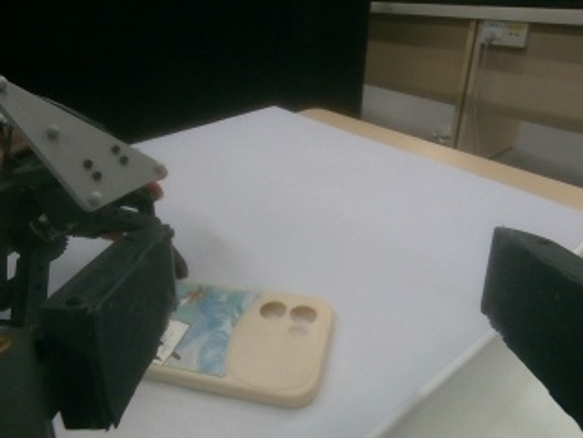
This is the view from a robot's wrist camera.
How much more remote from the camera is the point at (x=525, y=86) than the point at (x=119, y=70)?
The point at (x=525, y=86) sits 0.609 m further back.
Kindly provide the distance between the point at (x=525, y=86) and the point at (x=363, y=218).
It comes to 1.479 m.
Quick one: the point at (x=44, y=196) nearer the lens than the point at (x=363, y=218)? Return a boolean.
True
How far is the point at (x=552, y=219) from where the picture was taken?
The camera is 0.377 m from the point at (x=552, y=219).
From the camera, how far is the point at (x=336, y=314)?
I'd say 0.281 m.
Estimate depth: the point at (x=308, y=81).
Somewhere near 1.450 m.
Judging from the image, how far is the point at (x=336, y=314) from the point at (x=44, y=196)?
Approximately 0.196 m.
